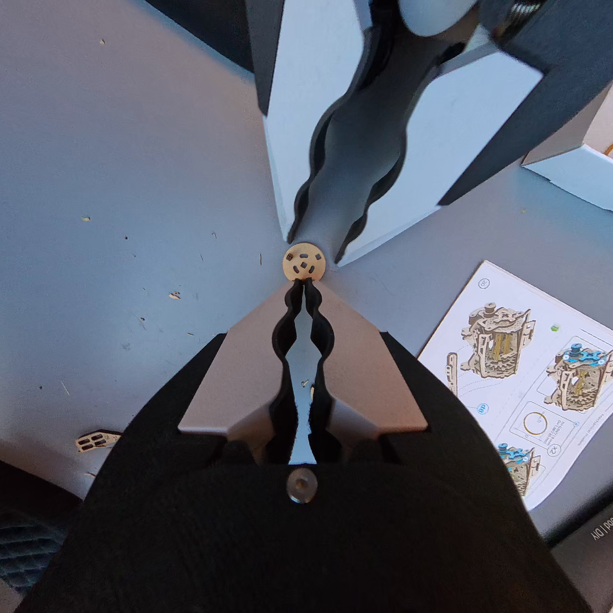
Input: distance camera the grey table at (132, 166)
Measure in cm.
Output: 14.5
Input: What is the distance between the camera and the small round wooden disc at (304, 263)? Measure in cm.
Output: 15.7
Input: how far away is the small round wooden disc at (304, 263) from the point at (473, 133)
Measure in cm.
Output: 9.8
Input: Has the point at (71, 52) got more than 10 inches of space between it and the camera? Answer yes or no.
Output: No.
